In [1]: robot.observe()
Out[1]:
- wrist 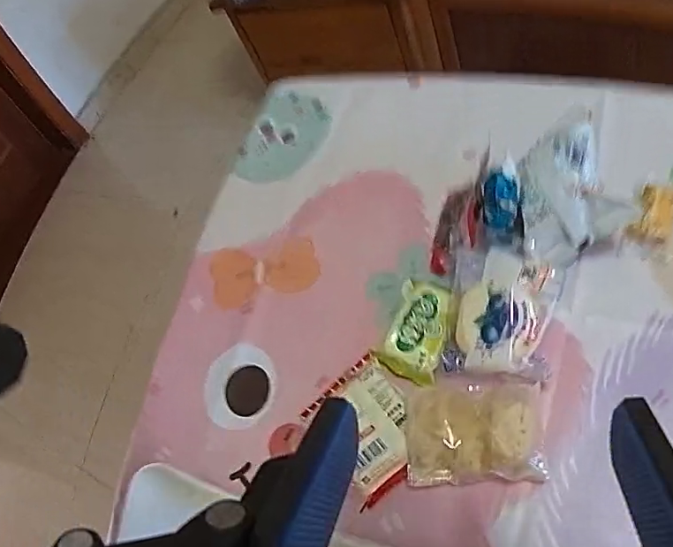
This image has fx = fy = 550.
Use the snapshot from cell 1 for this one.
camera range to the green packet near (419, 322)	36.2 centimetres
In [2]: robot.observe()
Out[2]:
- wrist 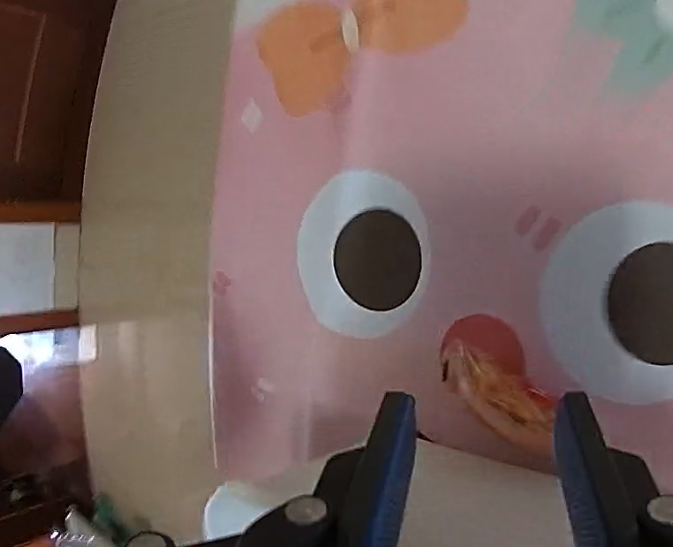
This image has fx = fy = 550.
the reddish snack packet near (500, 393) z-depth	18.7 centimetres
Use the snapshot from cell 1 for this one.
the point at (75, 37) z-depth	184.9 centimetres
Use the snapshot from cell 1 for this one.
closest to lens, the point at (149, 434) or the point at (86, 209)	The point at (149, 434)
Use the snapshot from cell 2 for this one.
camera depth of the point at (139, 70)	151.4 centimetres
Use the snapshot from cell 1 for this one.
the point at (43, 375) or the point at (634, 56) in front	The point at (634, 56)
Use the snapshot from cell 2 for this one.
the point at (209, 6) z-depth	130.8 centimetres
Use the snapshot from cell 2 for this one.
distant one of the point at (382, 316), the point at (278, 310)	The point at (278, 310)
